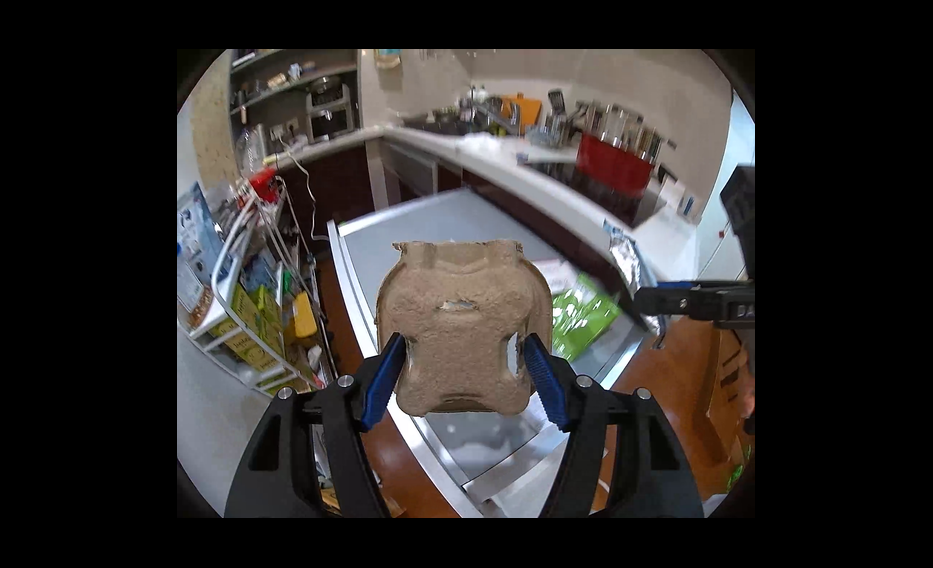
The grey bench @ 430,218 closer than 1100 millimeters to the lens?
yes
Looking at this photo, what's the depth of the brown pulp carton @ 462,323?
100 millimeters
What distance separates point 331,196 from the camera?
1086 millimeters
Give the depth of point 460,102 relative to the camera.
715 millimeters
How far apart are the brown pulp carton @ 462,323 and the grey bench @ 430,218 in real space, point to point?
414 millimeters
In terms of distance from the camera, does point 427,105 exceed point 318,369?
yes
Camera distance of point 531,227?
446 millimeters
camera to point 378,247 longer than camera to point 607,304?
yes
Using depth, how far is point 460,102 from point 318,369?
1244 millimeters
